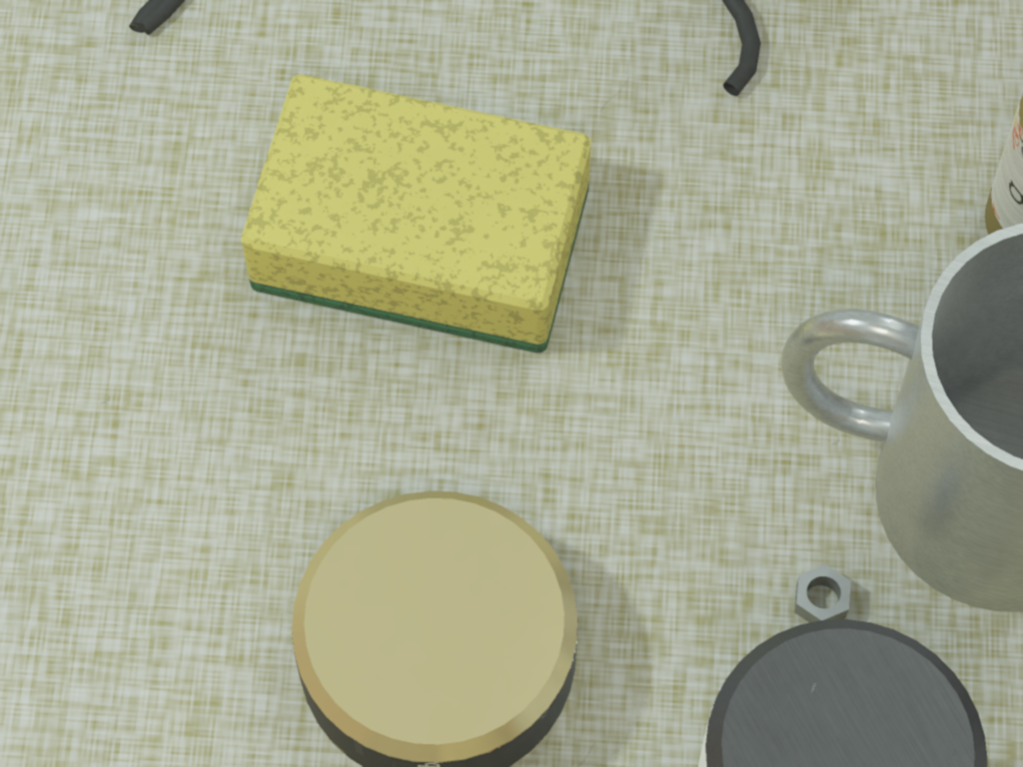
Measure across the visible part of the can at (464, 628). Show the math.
Physical span ≈ 8.4 cm
Edge pixels: (292, 628), (576, 628)
Span in the image = 576 − 292 = 284 px
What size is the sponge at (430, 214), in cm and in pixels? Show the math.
Physical span ≈ 10.2 cm
Edge pixels: (261, 177), (573, 246)
Span in the image = √((573 − 261)² + (246 − 177)²) = 320 px
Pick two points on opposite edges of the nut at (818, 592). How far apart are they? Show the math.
Physical span ≈ 1.6 cm
Edge pixels: (796, 591), (849, 595)
Span in the image = √((849 − 796)² + (595 − 591)²) = 53 px
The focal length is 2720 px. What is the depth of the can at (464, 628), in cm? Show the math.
Depth = focal length × physical span / span in the image = 2720 × 8.4 / 284 = 80.5 cm
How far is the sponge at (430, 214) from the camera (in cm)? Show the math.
Depth = focal length × physical span / span in the image = 2720 × 10.2 / 320 = 86.7 cm
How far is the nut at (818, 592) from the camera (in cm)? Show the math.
Depth = focal length × physical span / span in the image = 2720 × 1.6 / 53 = 82.1 cm
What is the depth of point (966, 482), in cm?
77.0
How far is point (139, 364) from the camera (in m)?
0.877
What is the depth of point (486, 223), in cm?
85.9
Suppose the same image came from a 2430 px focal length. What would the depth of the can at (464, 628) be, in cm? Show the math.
Depth = focal length × physical span / span in the image = 2430 × 8.4 / 284 = 71.9 cm
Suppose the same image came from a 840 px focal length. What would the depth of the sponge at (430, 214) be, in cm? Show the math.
Depth = focal length × physical span / span in the image = 840 × 10.2 / 320 = 26.8 cm
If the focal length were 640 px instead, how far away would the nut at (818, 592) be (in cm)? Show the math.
Depth = focal length × physical span / span in the image = 640 × 1.6 / 53 = 19.3 cm
